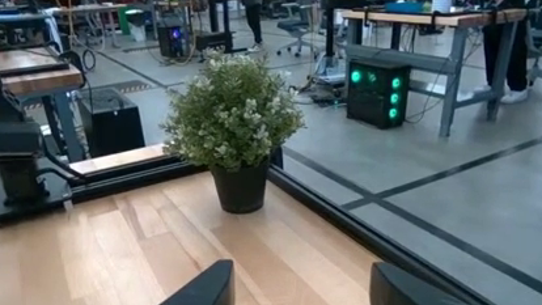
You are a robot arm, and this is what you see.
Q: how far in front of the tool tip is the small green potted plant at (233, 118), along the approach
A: 17.2 in
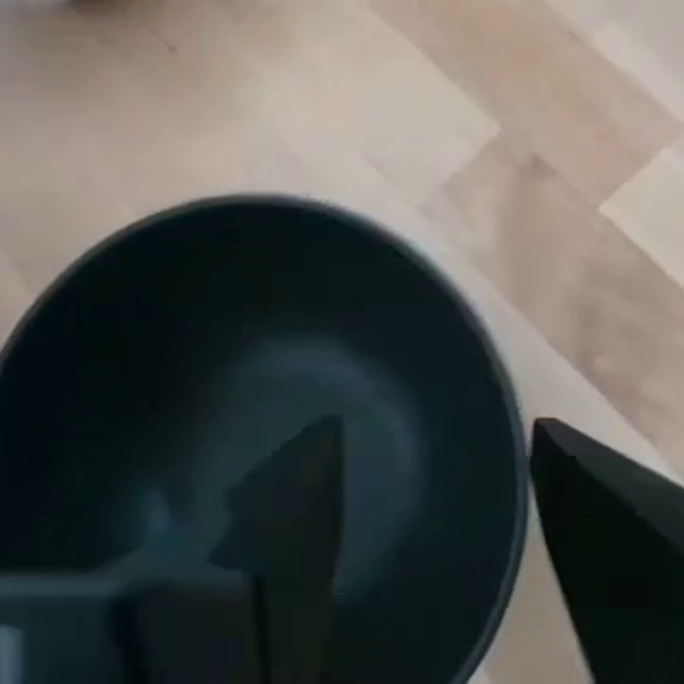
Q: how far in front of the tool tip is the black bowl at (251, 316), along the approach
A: 3.8 in
